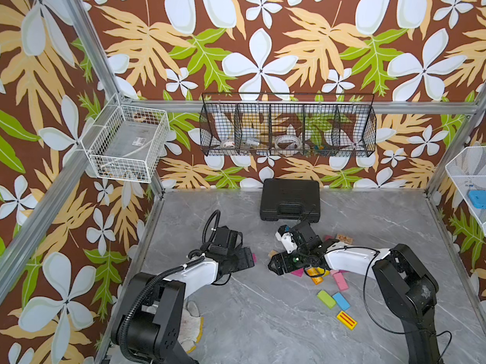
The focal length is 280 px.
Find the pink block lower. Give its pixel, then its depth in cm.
(342, 285), 94.2 cm
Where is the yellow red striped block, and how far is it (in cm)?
(351, 323), 87.2 cm
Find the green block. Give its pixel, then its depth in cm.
(325, 298), 91.7 cm
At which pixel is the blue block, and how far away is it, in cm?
(344, 304), 90.6 cm
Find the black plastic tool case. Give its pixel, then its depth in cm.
(296, 199), 114.4 cm
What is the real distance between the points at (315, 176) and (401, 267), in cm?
68.8
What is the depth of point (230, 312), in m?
0.90
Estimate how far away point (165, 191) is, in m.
1.26
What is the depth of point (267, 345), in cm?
83.4
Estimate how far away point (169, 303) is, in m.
0.47
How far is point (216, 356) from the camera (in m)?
0.82
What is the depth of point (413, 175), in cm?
121.6
